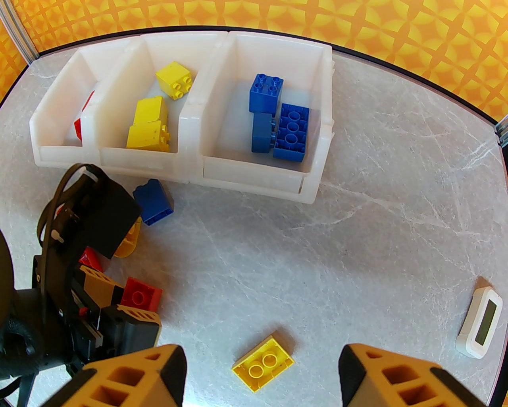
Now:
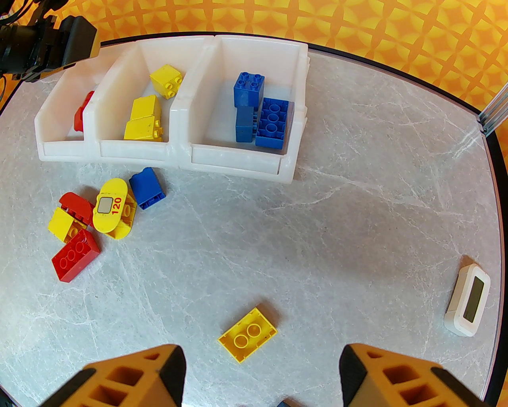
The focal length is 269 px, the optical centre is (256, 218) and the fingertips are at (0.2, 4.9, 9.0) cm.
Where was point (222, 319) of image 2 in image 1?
[235, 346]
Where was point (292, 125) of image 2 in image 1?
[318, 140]
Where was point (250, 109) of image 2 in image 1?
[268, 116]
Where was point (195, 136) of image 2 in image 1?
[207, 147]
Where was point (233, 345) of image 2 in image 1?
[248, 375]
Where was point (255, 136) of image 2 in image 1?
[273, 147]
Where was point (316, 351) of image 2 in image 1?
[331, 377]
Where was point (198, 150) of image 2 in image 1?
[211, 163]
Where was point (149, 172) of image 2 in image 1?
[155, 184]
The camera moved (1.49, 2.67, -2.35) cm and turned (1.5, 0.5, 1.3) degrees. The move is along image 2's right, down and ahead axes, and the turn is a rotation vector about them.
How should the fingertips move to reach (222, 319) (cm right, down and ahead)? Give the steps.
Match in image 1: (235, 346)
Lens distortion: too large to triangulate
Depth ~ 25.1 cm
Right of the camera ~ -3.4 cm
Down from the camera ~ 10.1 cm
Offset = (right, down, depth) - fingertips = (-3.4, 10.1, 25.1) - (0.2, 4.9, 9.0) = (-3.6, 5.2, 16.1) cm
Is that point where the fingertips would close? no
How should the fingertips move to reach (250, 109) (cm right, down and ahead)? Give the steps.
Match in image 1: (268, 116)
Lens distortion: too large to triangulate
Depth ~ 28.9 cm
Right of the camera ~ -0.7 cm
Down from the camera ~ -12.5 cm
Offset = (right, down, depth) - fingertips = (-0.7, -12.5, 28.9) - (0.2, 4.9, 9.0) = (-0.9, -17.4, 19.9) cm
Is that point where the fingertips would close? no
